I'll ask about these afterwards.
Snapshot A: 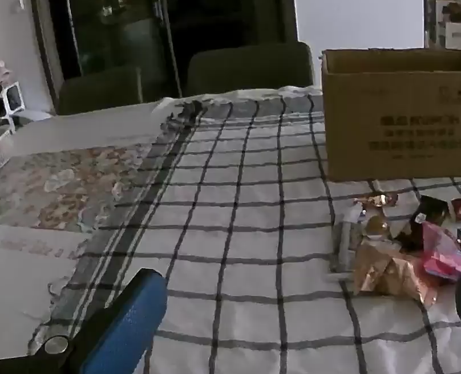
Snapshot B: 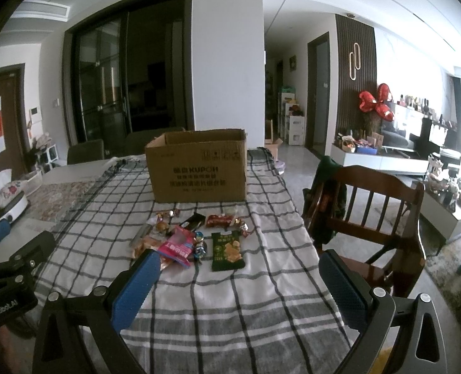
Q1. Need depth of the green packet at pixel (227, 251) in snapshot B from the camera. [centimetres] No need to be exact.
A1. 31

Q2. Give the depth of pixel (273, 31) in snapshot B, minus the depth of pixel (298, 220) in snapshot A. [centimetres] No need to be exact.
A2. 244

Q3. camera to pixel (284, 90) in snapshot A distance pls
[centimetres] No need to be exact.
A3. 85

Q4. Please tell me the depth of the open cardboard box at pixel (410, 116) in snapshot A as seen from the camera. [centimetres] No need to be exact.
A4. 37

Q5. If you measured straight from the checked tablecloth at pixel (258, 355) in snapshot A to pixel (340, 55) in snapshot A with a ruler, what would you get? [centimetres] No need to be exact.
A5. 43

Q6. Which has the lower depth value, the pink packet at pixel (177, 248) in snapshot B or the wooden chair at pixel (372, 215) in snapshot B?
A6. pink packet

